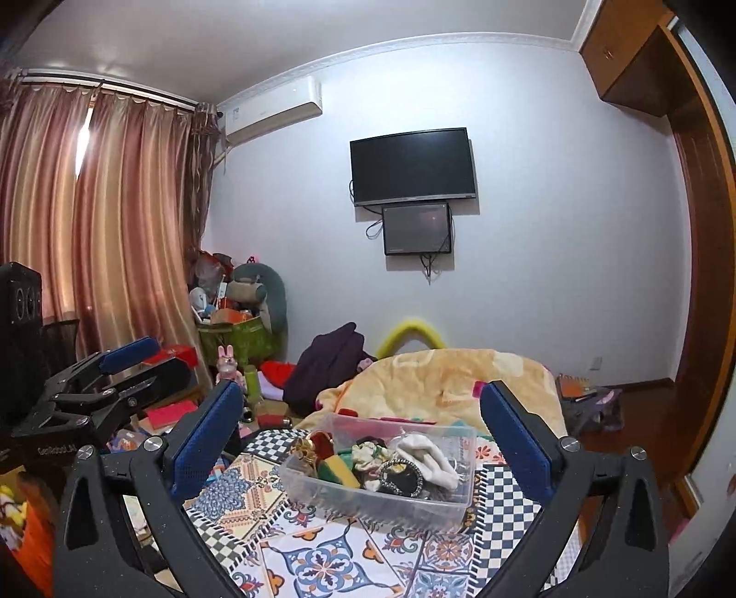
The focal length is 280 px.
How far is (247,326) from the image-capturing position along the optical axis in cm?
173.3

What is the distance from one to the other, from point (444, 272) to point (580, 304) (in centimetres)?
90.7

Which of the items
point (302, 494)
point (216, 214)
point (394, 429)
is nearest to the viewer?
point (302, 494)

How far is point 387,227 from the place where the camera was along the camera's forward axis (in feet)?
5.272

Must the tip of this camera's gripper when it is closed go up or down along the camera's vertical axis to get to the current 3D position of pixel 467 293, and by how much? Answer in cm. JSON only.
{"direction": "up", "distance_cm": 10.5}

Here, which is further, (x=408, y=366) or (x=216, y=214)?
(x=216, y=214)

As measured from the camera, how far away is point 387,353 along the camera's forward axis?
1812 mm

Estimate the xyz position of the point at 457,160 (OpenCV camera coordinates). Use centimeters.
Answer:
(55.0, -82.1, 139.7)

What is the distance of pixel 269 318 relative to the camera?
1.821 meters

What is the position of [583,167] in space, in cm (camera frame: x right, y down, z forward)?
(135.8, -83.8, 117.6)

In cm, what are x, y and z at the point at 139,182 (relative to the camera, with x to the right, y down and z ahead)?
(-149.7, -83.4, 136.1)

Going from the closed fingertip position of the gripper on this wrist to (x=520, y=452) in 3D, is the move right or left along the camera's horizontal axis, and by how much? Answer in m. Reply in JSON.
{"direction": "right", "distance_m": 0.055}

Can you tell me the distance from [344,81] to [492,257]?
5.173ft

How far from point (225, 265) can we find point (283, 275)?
490 millimetres

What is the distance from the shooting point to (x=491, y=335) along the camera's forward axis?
159.2 cm

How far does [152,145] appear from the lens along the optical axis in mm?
1405

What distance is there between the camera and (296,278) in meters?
1.961

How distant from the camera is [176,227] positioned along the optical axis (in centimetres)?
173.5

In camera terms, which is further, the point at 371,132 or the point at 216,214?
the point at 216,214

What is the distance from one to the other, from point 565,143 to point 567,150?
4.8 centimetres

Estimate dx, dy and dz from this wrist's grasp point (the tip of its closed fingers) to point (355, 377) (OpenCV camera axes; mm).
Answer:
(-16, 233, 911)

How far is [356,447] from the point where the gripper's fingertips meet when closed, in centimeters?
30.3

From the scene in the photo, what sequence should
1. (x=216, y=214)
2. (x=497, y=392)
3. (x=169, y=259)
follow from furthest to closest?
(x=216, y=214)
(x=169, y=259)
(x=497, y=392)

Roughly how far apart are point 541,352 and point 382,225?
126.1cm

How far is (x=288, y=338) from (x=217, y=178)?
4.940 feet

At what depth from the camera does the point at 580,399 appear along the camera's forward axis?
1099 mm

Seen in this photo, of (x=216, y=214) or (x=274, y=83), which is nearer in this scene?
(x=274, y=83)
